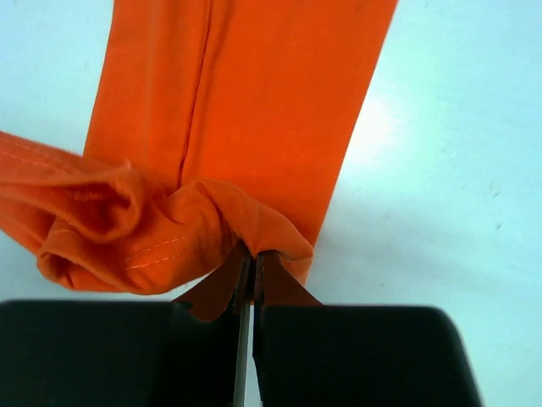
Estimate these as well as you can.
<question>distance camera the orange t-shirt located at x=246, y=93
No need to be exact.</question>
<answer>Roughly 24 centimetres</answer>
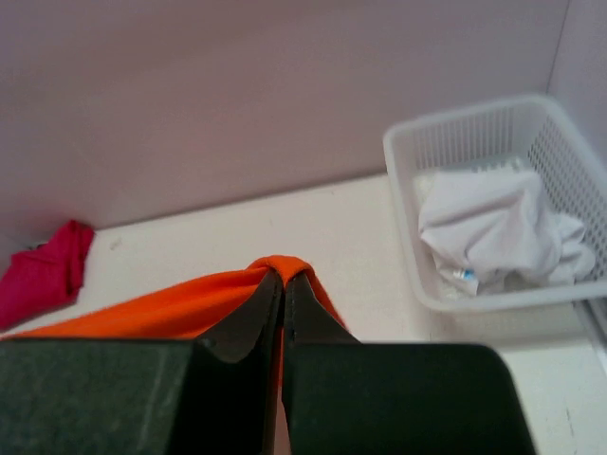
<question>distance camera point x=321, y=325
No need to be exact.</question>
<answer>Roughly 9 centimetres</answer>
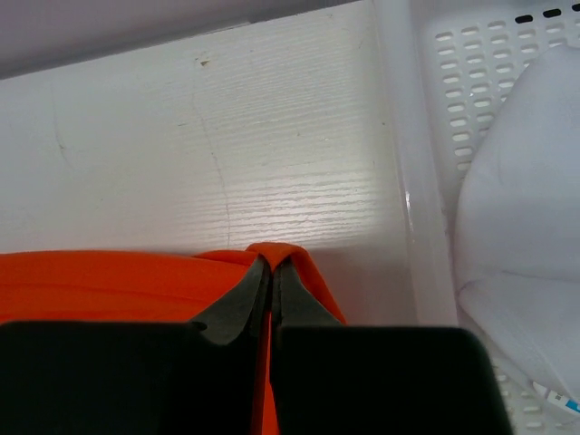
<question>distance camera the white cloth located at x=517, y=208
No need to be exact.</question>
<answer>Roughly 16 centimetres</answer>
